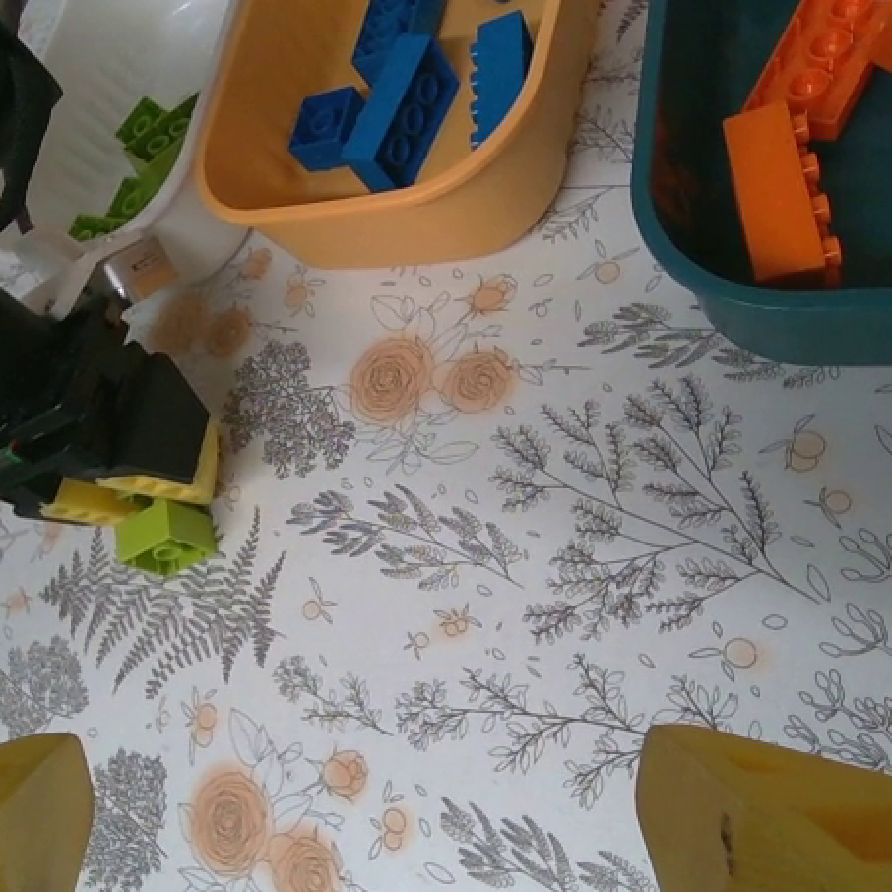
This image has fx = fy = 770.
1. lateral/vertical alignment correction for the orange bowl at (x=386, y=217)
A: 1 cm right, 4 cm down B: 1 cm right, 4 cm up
B
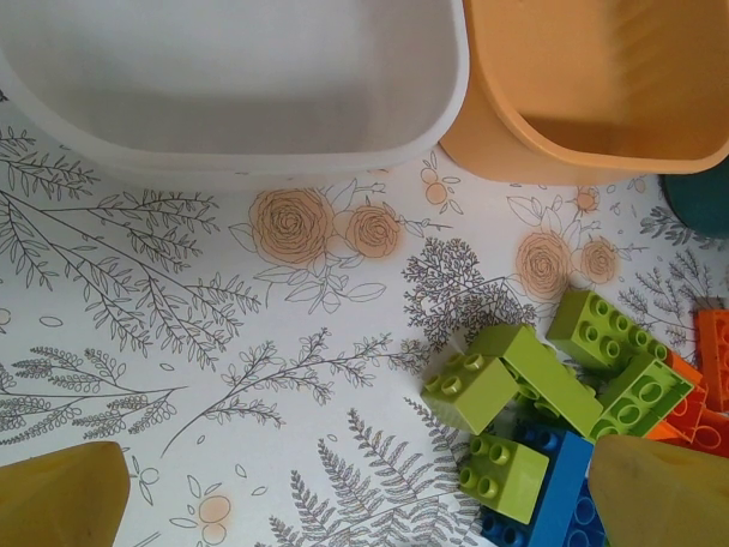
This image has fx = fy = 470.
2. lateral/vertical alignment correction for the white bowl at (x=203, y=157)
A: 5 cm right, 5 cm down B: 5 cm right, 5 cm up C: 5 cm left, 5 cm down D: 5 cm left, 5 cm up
D
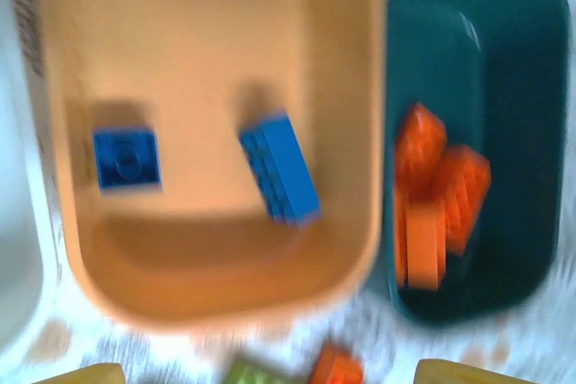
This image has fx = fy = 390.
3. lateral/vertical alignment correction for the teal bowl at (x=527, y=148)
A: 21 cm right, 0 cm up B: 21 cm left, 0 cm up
A
